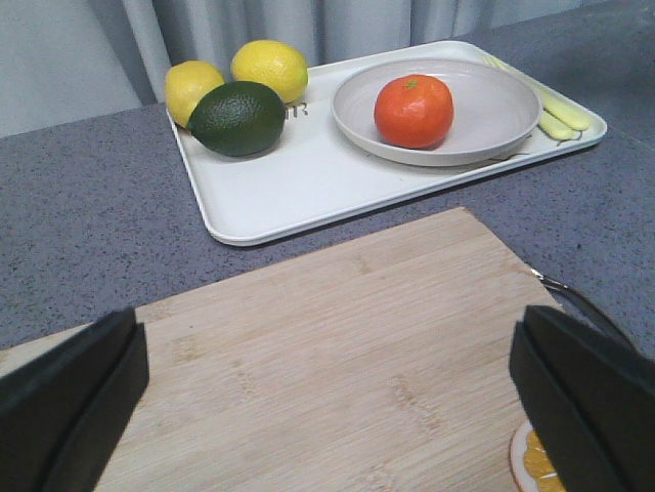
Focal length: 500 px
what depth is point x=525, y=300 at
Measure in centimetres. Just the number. 30.9
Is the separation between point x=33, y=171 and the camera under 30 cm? no
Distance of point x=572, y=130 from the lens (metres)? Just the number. 0.473
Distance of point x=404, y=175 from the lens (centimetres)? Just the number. 43.7
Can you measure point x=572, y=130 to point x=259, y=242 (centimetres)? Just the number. 31.3
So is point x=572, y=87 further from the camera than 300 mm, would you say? yes
